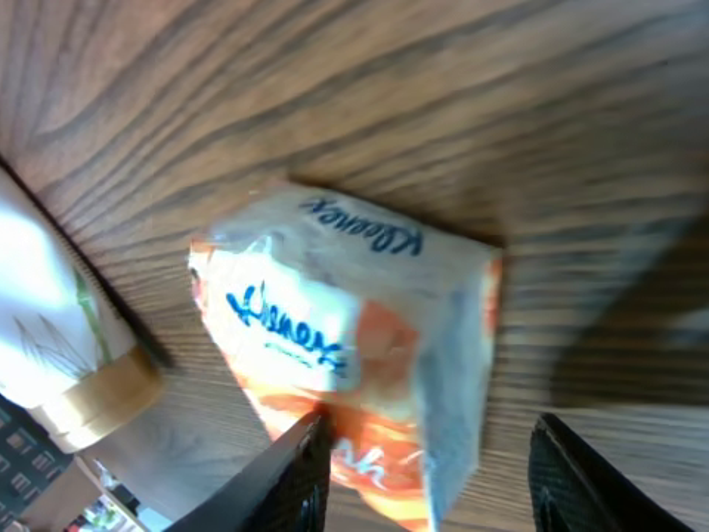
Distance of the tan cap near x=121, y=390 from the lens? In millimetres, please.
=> 204 millimetres
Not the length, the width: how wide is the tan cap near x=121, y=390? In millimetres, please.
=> 25 millimetres
